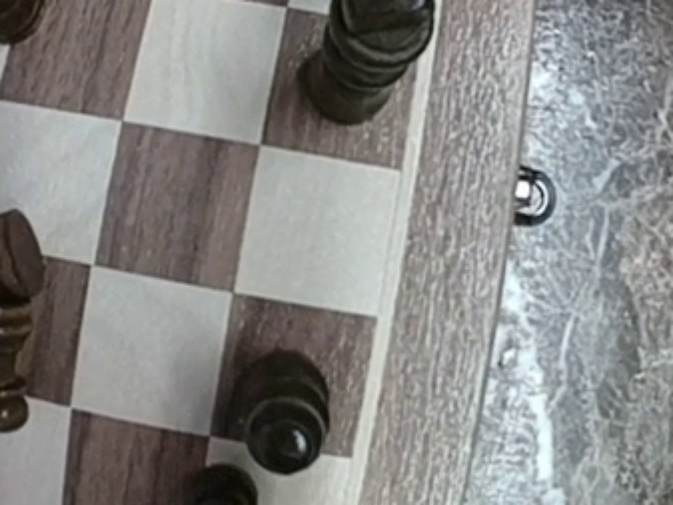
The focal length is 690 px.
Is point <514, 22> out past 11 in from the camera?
No
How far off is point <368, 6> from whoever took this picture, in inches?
~3.5 in
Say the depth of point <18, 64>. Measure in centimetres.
~13.4 cm
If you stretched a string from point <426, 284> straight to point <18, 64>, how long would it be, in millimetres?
~100 mm
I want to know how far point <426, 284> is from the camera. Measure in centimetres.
~14.2 cm
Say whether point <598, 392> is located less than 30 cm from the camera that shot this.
Yes
